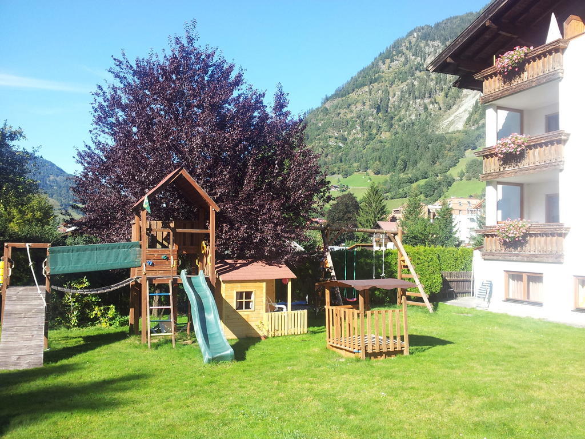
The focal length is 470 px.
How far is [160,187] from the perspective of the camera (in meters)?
14.3

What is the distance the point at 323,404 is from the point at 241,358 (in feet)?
14.6

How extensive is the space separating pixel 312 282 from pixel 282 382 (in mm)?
12146

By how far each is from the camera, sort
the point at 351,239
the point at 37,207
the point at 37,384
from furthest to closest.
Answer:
the point at 351,239 → the point at 37,207 → the point at 37,384

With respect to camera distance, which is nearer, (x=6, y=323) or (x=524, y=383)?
(x=524, y=383)

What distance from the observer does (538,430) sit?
7223 mm

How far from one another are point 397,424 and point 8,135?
26215 mm

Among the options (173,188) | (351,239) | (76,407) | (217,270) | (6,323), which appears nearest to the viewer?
(76,407)

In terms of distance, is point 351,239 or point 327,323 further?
point 351,239

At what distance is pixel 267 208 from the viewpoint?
17.5 metres

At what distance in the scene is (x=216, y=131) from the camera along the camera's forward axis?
17969 mm

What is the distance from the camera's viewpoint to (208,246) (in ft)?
52.9

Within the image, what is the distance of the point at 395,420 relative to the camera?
7699 millimetres

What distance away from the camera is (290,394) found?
9211 millimetres

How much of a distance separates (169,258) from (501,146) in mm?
14026

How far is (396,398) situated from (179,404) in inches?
158

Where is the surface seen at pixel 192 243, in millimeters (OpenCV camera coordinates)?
(-3576, 866, 16859)

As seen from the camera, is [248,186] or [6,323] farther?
[248,186]

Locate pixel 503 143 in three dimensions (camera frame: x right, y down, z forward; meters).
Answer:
(8.75, -3.14, 19.59)

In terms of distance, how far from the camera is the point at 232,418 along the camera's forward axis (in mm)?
7848

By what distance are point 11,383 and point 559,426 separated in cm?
1047

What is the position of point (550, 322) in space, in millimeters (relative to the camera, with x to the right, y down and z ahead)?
(9251, 3698, 16953)

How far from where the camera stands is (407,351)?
1253 cm
